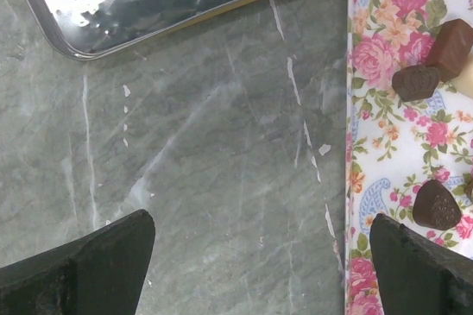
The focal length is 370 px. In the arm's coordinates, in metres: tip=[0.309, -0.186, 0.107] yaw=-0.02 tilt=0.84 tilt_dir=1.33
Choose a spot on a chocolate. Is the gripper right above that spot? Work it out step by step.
Chocolate: pixel (457, 35)
Spot straight below the gripper: (231, 190)
Gap right in the picture ≈ 0.143 m
Gap up in the picture ≈ 0.101 m
Picture right, in the arm's axes = (cos(yaw), sin(yaw)) = (cos(-0.02), sin(-0.02)) = (1.000, -0.020)
Picture up, in the arm's axes = (-sin(yaw), cos(yaw)) = (0.020, 1.000)
Move = gap right · picture right + gap up · picture up = 0.143 · (1.000, -0.020) + 0.101 · (0.020, 1.000) = (0.145, 0.098) m
Target = tip + move = (0.309, -0.186) + (0.145, 0.098) = (0.454, -0.088) m
Length of the move = √(0.145² + 0.098²) = 0.175 m
Lined up (within 0.02 m)? 0.175 ≥ 0.02, so no
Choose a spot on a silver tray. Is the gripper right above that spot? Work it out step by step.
Silver tray: pixel (102, 5)
Spot straight below the gripper: (231, 190)
Gap right in the picture ≈ -0.074 m
Gap up in the picture ≈ 0.108 m
Picture right, in the arm's axes = (cos(yaw), sin(yaw)) = (cos(-0.02), sin(-0.02)) = (1.000, -0.020)
Picture up, in the arm's axes = (-sin(yaw), cos(yaw)) = (0.020, 1.000)
Move = gap right · picture right + gap up · picture up = -0.074 · (1.000, -0.020) + 0.108 · (0.020, 1.000) = (-0.072, 0.109) m
Target = tip + move = (0.309, -0.186) + (-0.072, 0.109) = (0.237, -0.077) m
Length of the move = √((-0.072)² + 0.109²) = 0.131 m
Lined up (within 0.02 m)? 0.131 ≥ 0.02, so no
